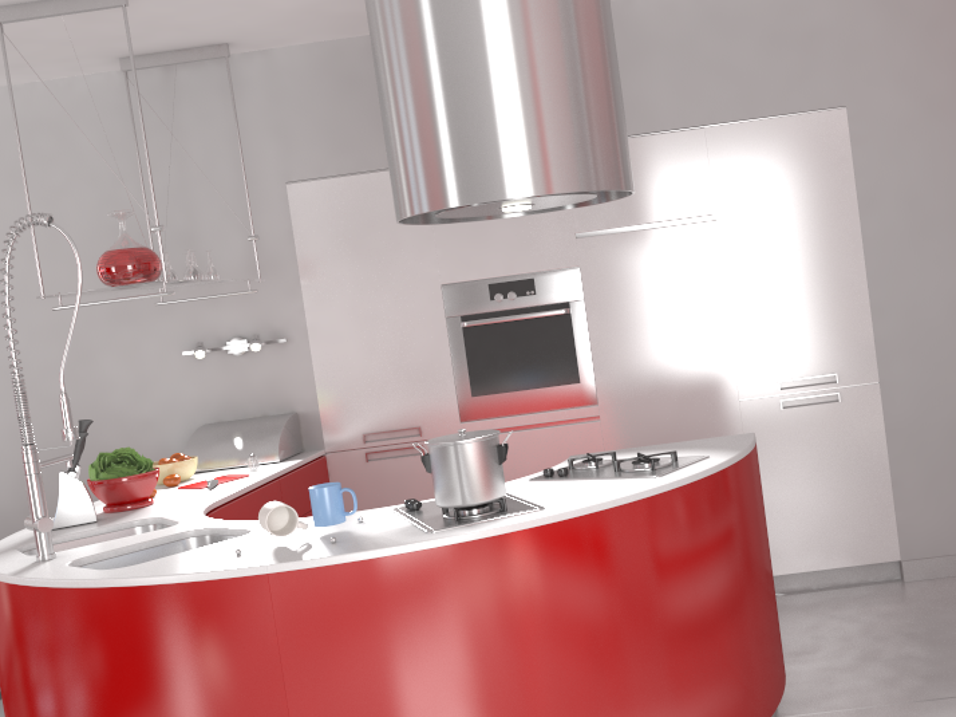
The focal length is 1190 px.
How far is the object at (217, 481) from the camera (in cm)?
444.7
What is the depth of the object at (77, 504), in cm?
379.2
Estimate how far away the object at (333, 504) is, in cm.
305.5
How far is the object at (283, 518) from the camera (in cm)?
298.1
